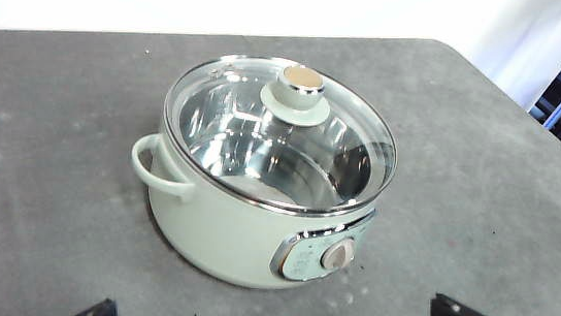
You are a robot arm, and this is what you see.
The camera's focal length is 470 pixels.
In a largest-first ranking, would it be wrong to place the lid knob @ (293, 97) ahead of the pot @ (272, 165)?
yes

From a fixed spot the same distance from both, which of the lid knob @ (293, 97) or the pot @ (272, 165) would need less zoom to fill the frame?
the pot

